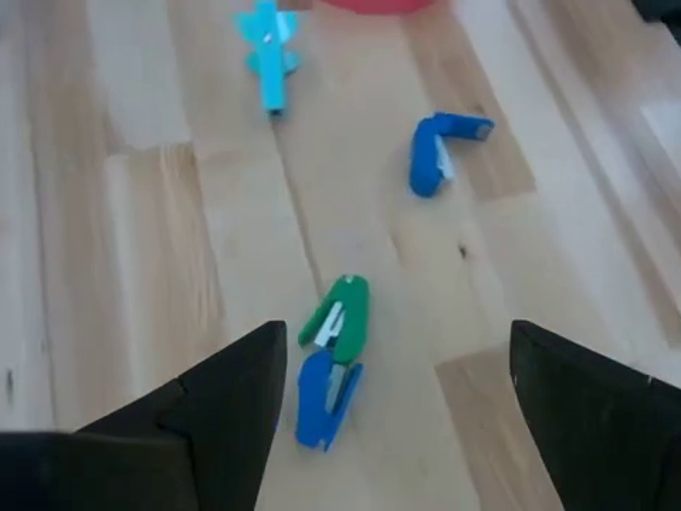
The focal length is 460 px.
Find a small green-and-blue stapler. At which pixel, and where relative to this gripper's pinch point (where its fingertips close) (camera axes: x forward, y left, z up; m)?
[332, 359], offset (0.086, 0.018, -0.024)

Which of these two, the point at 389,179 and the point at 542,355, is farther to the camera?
the point at 389,179

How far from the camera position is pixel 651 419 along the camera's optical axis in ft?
0.199

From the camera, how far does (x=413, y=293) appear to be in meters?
0.224

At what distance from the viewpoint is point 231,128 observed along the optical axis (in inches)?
9.88

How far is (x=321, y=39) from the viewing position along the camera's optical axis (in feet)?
0.909

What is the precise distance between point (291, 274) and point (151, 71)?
0.145 m

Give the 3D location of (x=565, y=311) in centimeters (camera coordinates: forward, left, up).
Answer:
(22.4, -11.2, -2.8)

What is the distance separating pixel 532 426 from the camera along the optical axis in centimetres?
9.3

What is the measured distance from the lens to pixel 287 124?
0.254 m

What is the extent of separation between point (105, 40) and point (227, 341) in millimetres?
191

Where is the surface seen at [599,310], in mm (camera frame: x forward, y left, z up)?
(225, -131, -28)

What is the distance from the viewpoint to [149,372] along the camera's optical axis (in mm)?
204

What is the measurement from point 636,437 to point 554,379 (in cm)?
2.1

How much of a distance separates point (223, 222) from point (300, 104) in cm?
8.2

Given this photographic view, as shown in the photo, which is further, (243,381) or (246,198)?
(246,198)

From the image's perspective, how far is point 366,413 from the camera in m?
0.202

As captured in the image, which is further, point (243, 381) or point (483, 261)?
point (483, 261)
